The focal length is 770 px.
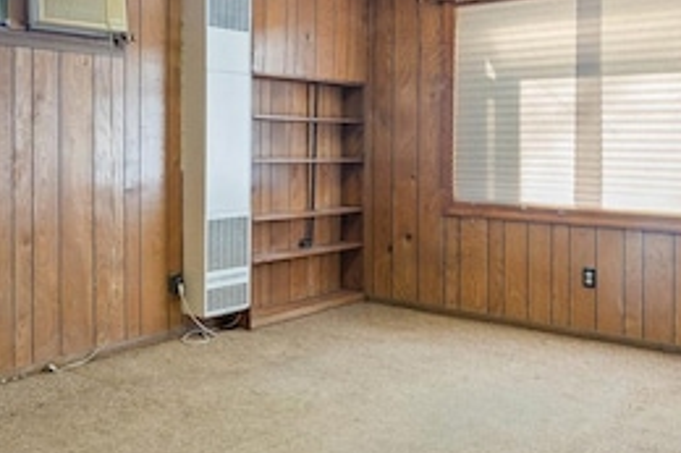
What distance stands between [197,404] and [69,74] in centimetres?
180

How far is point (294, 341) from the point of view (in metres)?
4.66

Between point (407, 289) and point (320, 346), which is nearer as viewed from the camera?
point (320, 346)

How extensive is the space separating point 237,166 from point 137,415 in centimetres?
177

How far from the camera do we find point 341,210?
5.65m

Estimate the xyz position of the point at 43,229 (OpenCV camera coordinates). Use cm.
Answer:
(-152, 1, 383)

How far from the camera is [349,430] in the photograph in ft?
10.7

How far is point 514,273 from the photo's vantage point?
522cm

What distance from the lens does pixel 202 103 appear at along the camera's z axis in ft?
14.6

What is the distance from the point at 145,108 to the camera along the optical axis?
4.35 m

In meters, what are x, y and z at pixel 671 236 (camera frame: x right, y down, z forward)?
(1.86, 0.03, 4.64)

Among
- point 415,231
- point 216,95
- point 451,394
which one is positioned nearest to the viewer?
point 451,394

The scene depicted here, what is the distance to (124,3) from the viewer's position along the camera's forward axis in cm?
406

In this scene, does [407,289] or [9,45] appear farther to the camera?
[407,289]

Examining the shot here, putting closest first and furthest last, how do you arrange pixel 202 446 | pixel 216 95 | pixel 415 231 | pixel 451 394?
pixel 202 446
pixel 451 394
pixel 216 95
pixel 415 231

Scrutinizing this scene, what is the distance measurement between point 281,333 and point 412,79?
2.05 metres

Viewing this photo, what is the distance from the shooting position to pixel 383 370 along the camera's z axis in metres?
4.13

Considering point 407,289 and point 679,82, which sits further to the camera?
point 407,289

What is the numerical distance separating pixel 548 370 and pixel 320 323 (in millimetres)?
1502

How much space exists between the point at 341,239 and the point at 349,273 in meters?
0.27

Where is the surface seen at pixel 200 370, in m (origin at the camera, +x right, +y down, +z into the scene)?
(-0.73, 0.72, 4.02)

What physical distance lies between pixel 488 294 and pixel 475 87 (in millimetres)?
1386

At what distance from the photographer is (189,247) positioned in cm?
458
